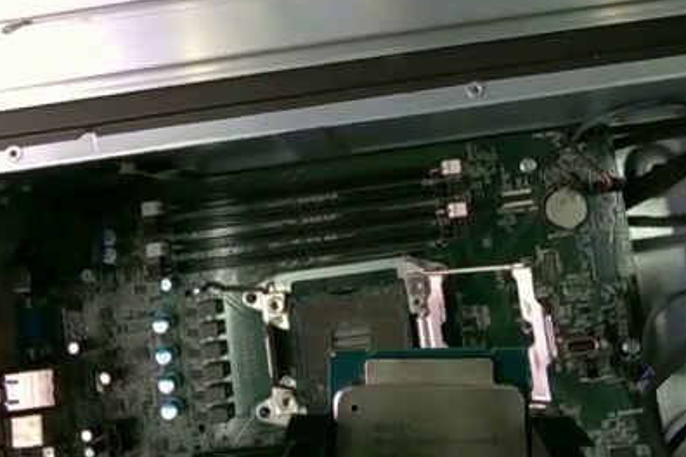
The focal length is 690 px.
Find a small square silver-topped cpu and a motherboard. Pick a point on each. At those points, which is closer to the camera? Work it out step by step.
Small square silver-topped cpu: pixel (432, 454), depth ≈ 14.5 cm
Motherboard: pixel (212, 293), depth ≈ 34.2 cm
Depths: 14.5 < 34.2
Answer: small square silver-topped cpu
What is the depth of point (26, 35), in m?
0.39
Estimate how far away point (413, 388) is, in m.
0.15
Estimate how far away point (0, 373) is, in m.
0.31
